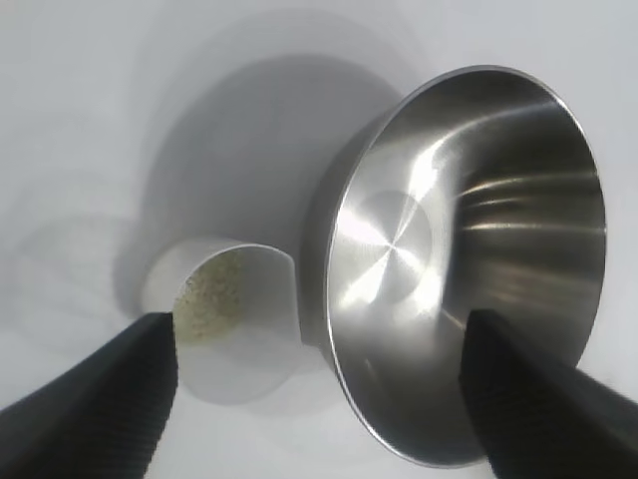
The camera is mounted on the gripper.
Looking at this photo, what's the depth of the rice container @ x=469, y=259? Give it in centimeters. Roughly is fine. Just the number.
37

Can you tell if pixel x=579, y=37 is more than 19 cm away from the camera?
Yes

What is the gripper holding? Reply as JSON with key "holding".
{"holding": null}

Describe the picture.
A shiny metal bowl and a small white cup with yellowish contents sit on a white surface, with two dark, blurry gripper fingers at the bottom of the view.

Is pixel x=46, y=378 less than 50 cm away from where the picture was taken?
Yes

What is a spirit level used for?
A spirit level is used to check whether a surface is level or plumb.

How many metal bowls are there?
There is one metal bowl.

